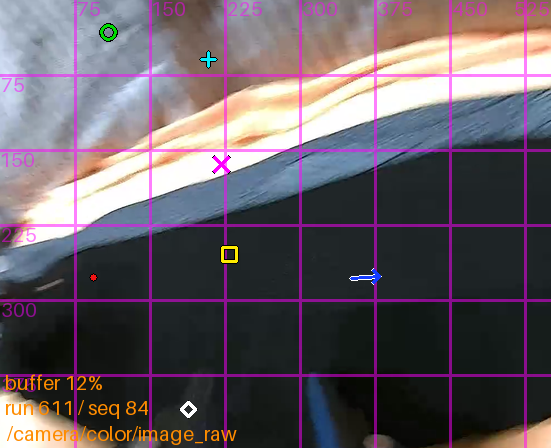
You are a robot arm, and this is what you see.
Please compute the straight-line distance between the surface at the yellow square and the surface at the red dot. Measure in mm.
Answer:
142 mm
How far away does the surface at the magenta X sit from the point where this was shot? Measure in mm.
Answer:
263 mm
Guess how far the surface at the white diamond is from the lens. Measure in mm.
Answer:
88 mm
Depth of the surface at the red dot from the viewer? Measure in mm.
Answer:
261 mm
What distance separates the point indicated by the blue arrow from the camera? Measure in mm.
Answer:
162 mm
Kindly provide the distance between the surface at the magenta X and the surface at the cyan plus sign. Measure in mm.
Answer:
86 mm
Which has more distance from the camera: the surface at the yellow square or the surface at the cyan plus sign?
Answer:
the surface at the cyan plus sign
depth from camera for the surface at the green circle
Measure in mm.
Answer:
215 mm
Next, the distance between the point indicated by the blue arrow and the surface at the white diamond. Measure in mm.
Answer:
111 mm
